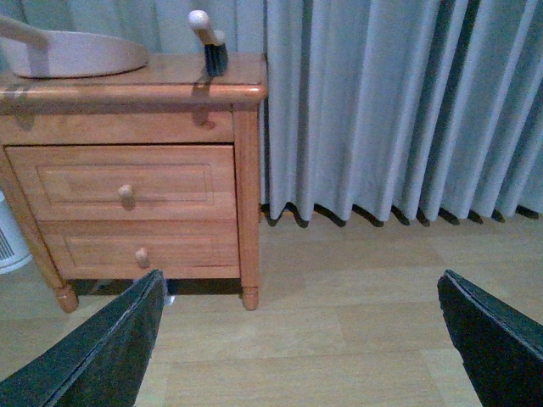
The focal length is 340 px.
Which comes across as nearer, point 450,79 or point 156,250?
point 156,250

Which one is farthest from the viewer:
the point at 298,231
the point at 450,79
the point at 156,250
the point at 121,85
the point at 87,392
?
the point at 298,231

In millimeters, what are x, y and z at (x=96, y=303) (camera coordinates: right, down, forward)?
(-419, 232, 801)

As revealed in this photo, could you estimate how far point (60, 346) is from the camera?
0.231 ft

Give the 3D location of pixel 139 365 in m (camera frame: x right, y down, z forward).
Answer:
(-0.034, 0.041, 0.087)

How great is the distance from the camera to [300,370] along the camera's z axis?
26.50 inches

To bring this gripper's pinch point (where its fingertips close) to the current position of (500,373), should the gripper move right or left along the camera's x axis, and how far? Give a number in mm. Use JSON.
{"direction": "right", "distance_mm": 45}

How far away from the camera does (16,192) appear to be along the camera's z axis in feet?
1.953

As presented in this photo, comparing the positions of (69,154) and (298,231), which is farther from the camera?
(298,231)

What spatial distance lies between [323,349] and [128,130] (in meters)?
0.579

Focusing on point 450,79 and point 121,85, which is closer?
point 121,85

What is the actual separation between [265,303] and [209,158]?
41.9cm

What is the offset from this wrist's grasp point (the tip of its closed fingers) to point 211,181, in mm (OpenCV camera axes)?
(-115, -69, 504)

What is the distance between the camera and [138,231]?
2.139 feet

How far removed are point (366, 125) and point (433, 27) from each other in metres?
0.265

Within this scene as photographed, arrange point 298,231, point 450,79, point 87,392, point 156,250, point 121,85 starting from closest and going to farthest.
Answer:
point 87,392
point 121,85
point 156,250
point 450,79
point 298,231

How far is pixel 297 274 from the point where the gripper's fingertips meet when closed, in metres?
0.849

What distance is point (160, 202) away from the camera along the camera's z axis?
62.0 cm

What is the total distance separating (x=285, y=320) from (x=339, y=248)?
0.325 meters

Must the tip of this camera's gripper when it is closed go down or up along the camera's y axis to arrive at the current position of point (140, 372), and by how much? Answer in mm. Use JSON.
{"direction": "down", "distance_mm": 21}

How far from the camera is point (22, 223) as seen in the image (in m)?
0.631

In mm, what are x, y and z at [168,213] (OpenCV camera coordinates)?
(-193, 11, 632)

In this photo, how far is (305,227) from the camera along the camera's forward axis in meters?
1.114

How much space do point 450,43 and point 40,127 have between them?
86.8 centimetres

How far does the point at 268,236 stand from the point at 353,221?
298mm

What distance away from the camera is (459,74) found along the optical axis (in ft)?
2.730

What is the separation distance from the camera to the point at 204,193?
2.022ft
